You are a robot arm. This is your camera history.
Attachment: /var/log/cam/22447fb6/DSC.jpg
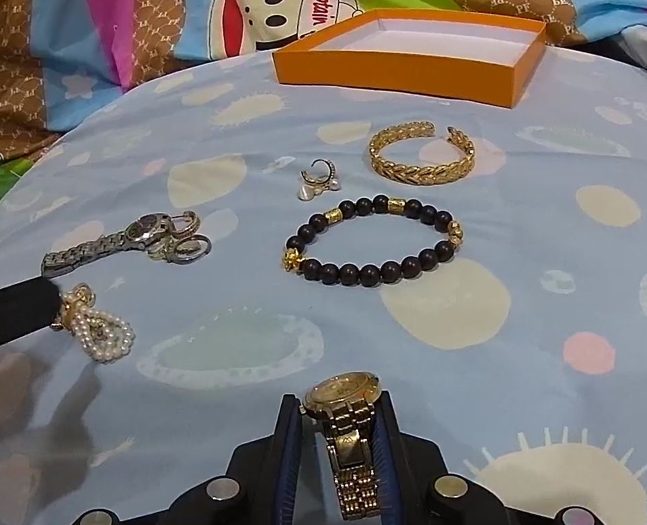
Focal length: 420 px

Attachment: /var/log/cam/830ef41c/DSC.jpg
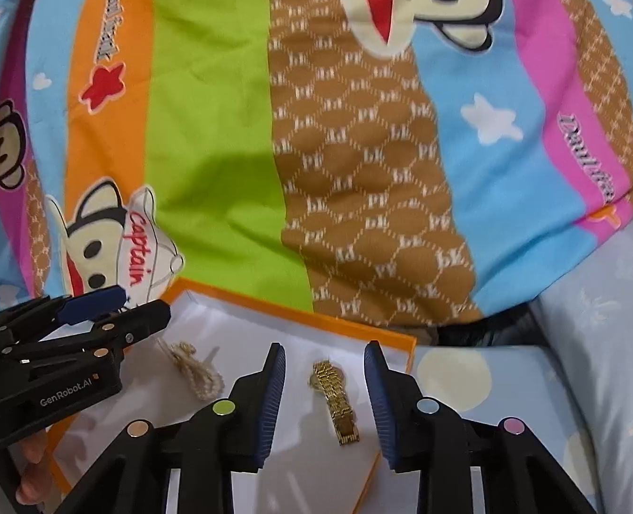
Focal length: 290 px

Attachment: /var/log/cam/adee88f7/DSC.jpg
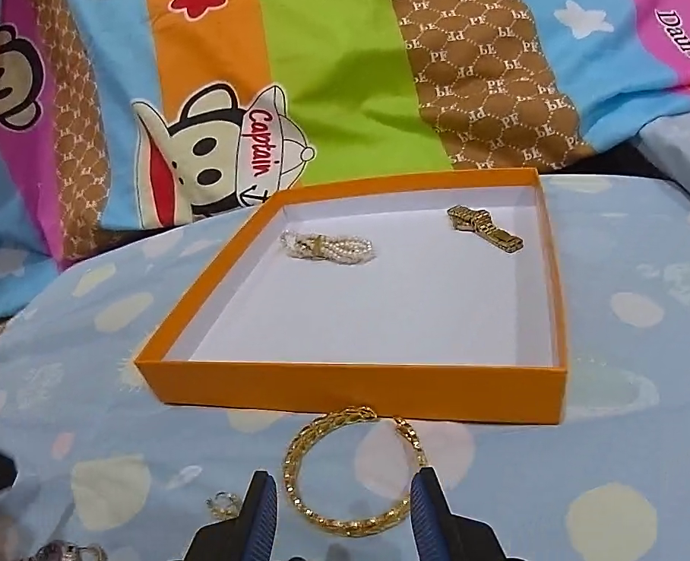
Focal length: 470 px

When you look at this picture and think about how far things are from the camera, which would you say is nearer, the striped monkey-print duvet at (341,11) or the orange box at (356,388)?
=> The orange box
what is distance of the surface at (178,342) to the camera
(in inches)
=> Approximately 10.3 inches
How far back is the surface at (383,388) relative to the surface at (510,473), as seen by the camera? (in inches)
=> Approximately 1.0 inches
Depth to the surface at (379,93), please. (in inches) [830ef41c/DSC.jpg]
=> Approximately 9.1 inches
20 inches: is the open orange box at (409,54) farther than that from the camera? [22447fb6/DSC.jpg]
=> No
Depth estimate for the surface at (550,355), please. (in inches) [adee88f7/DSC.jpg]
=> Approximately 8.0 inches
